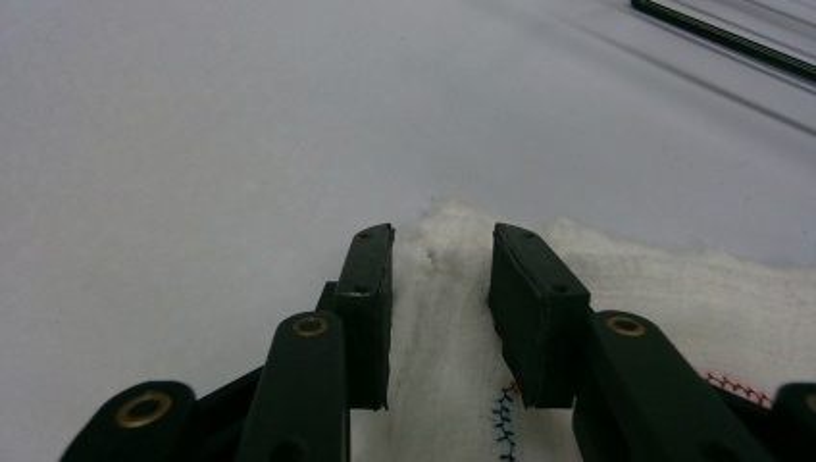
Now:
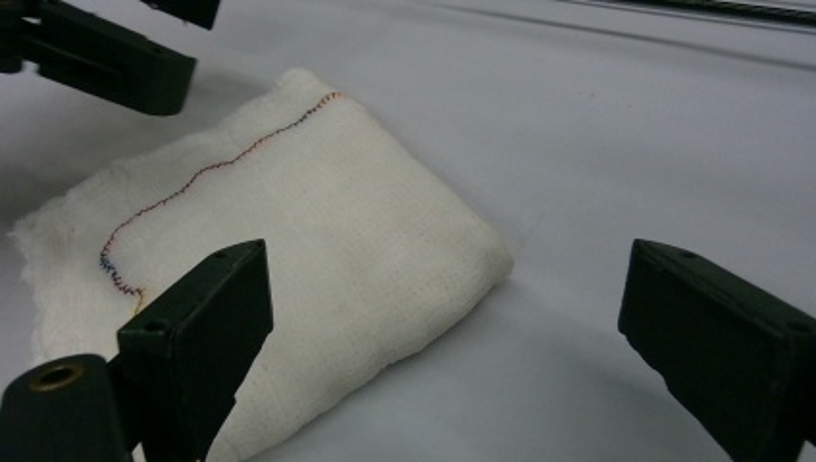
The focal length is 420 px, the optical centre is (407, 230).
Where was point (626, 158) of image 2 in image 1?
out of view
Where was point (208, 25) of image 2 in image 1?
moved
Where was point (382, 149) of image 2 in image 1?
hidden
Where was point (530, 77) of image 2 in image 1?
[731, 189]
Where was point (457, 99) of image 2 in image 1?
[633, 200]
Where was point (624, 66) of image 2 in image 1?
out of view
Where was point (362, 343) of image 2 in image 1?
out of view
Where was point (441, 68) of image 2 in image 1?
[605, 140]
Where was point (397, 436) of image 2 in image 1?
out of view
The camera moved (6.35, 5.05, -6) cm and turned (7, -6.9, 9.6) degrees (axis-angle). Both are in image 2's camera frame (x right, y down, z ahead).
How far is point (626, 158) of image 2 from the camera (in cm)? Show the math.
Match in image 1: out of view, so can't triangulate
Depth ≈ 15.0 cm
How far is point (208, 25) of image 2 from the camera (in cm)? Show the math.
Match in image 1: it moved, so can't triangulate
Depth ≈ 19.9 cm
